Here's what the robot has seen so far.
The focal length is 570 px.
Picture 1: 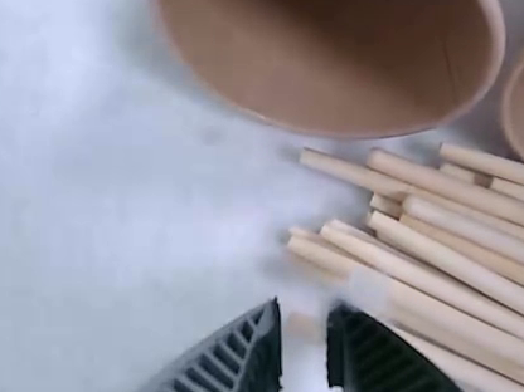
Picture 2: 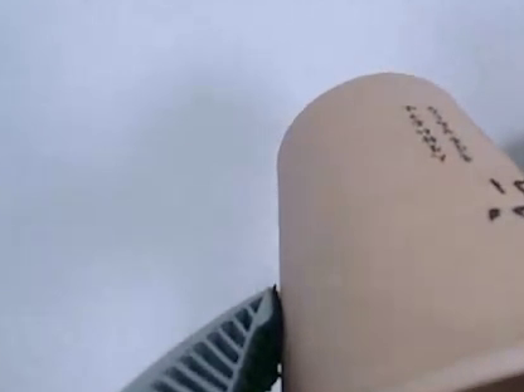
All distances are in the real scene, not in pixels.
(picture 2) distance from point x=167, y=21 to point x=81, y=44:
0.04 m
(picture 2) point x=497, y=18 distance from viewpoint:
0.24 m
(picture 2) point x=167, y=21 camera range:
0.27 m
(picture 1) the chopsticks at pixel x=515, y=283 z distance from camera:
0.14 m
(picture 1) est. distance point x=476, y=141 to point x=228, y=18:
0.07 m
